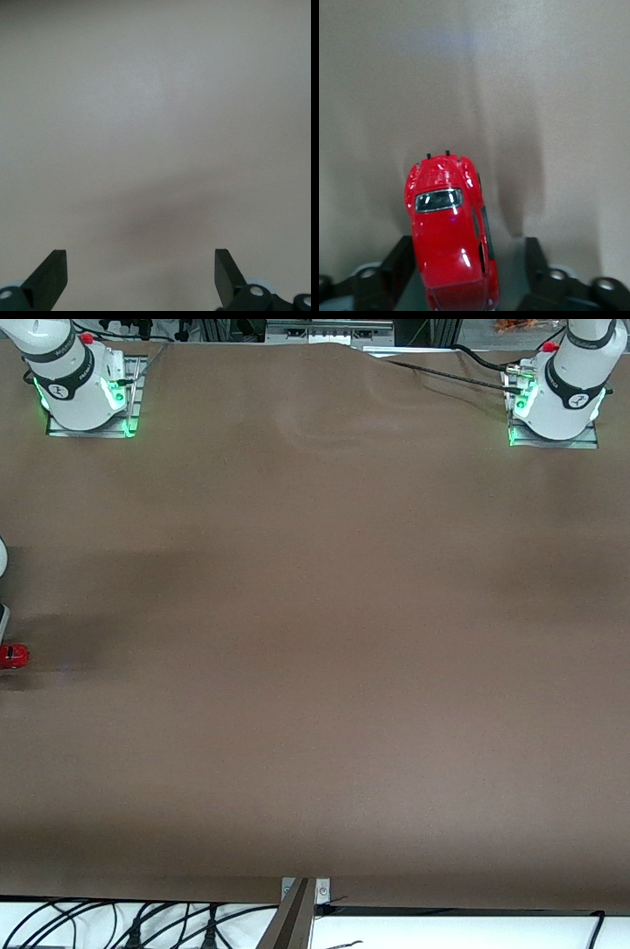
please estimate depth for the toy located at column 450, row 227
Reply in plain English.
From where the picture was taken, the toy located at column 450, row 227 is about 4.7 inches away.
For this image, determine the depth of the spot at column 526, row 91. Reply in plain English.
From where the picture was taken, the spot at column 526, row 91 is about 5.7 inches away.
Estimate the distance that separates the spot at column 408, row 293 and the toy located at column 450, row 227. Reply in plain English.
The distance of the spot at column 408, row 293 from the toy located at column 450, row 227 is about 3.3 inches.
distance from the spot at column 492, row 112 to the spot at column 517, row 200? Reply in plain English.
The segment joining the spot at column 492, row 112 and the spot at column 517, row 200 has a length of 2.2 inches.
How long would a straight line from the spot at column 356, row 29 to the spot at column 389, row 144 be? Reply in plain English.
The distance separating the spot at column 356, row 29 and the spot at column 389, row 144 is roughly 2.6 inches.
Estimate the camera's range to the spot at column 517, row 200. Reply in plain English.
The camera sees the spot at column 517, row 200 at a depth of 6.1 inches.
Please estimate how far the spot at column 526, row 91 lies from the spot at column 327, row 189. Reply in plain English.
Measured point to point, the spot at column 526, row 91 and the spot at column 327, row 189 are 5.3 inches apart.
